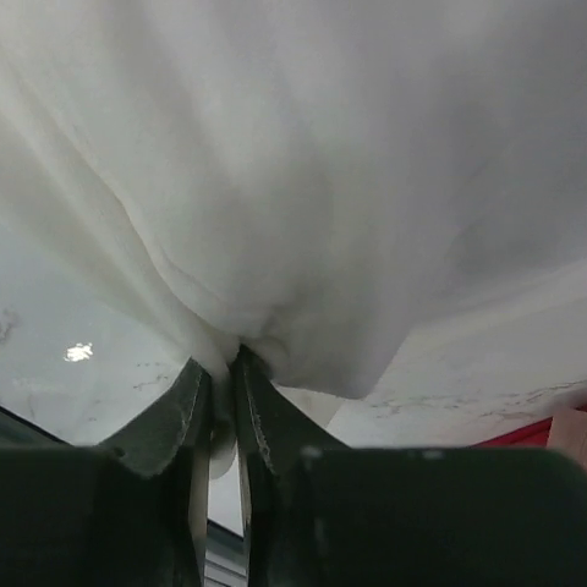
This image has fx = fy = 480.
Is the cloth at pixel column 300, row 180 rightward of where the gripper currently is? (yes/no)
yes
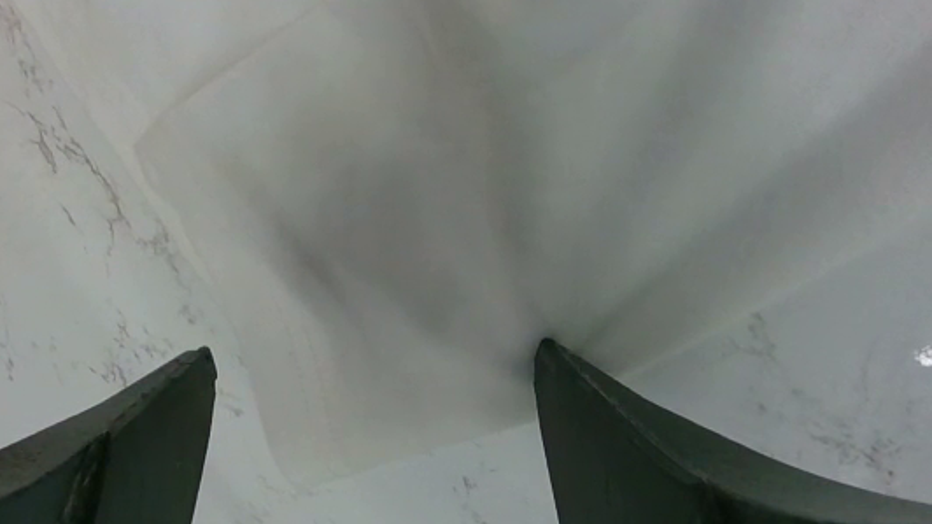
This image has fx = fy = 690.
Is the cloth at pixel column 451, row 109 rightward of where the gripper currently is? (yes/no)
yes
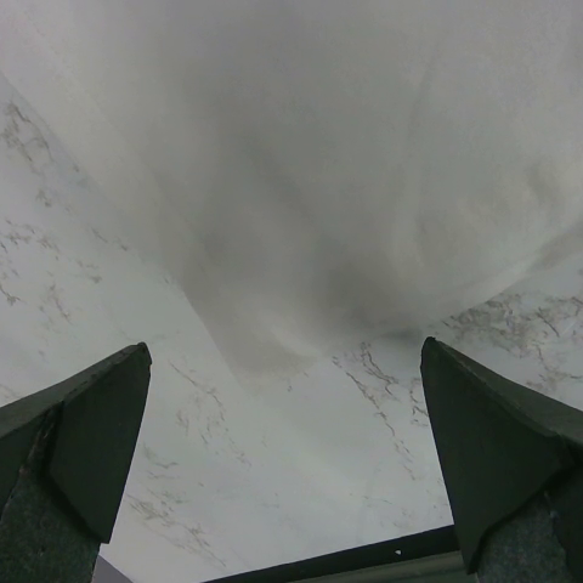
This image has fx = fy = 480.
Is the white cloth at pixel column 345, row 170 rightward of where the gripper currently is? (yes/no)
yes
